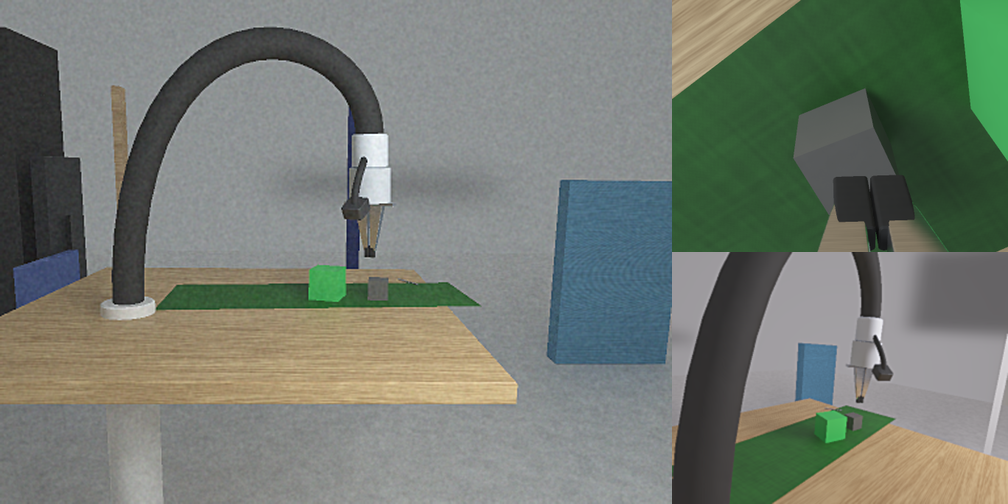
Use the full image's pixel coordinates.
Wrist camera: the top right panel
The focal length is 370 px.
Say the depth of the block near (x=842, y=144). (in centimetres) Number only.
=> 16.4
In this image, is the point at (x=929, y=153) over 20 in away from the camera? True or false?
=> False
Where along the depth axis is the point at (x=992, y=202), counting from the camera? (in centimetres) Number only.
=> 23.7
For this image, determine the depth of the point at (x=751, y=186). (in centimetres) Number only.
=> 22.5
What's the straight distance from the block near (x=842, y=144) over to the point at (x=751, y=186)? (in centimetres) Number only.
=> 8.7
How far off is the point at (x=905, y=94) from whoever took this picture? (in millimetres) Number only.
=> 195
